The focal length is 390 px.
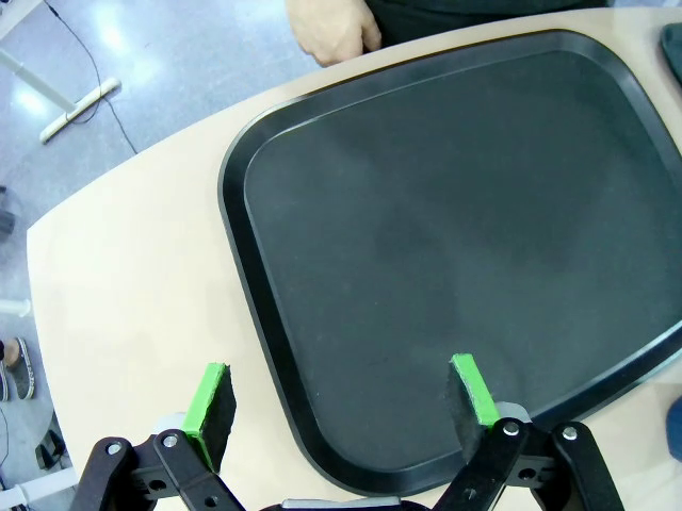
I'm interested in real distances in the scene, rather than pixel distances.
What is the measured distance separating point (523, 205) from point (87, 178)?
1598 millimetres

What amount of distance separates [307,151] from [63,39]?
91.76 inches

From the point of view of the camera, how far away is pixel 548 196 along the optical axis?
0.23 meters

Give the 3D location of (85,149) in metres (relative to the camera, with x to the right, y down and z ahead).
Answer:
(-1.077, -0.476, 1.335)

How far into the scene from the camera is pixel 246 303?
0.24 metres

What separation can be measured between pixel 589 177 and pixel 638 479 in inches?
9.05

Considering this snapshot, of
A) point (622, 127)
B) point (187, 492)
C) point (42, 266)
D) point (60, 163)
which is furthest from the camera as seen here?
point (60, 163)

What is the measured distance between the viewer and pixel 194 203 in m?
0.26

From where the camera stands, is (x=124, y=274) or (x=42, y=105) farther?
(x=42, y=105)

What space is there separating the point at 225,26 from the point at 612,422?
67.99 inches

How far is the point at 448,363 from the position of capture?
218 mm

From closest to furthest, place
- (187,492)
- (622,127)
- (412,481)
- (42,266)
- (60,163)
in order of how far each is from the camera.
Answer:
1. (187,492)
2. (412,481)
3. (622,127)
4. (42,266)
5. (60,163)

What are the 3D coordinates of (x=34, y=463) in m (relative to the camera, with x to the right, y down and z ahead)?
(-1.336, 0.882, 1.122)

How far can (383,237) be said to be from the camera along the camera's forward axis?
0.774 ft

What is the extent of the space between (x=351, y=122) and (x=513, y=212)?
4.86 inches

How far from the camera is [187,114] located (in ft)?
4.23

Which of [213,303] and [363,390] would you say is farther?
[213,303]

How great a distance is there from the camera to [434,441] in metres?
0.21

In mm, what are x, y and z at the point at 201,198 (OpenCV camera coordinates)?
(-98, -45, 258)

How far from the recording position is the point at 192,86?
1312 mm

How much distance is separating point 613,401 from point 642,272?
0.305 feet

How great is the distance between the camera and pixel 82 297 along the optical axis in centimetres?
25.6
